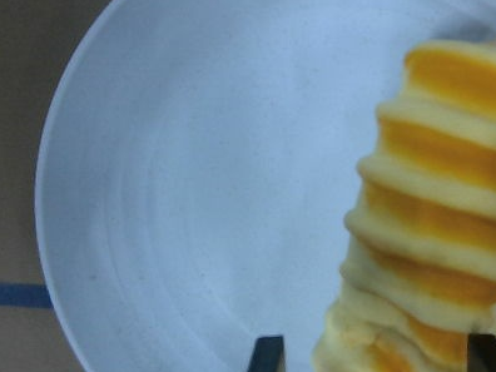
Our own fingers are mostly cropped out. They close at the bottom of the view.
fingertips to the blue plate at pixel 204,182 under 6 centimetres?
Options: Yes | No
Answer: No
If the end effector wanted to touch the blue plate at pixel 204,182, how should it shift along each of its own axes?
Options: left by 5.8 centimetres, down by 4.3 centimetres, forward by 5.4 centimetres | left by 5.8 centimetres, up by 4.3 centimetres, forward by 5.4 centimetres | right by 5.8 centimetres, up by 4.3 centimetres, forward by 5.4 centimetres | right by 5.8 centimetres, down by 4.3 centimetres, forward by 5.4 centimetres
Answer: left by 5.8 centimetres, up by 4.3 centimetres, forward by 5.4 centimetres
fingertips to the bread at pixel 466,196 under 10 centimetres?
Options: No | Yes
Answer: Yes
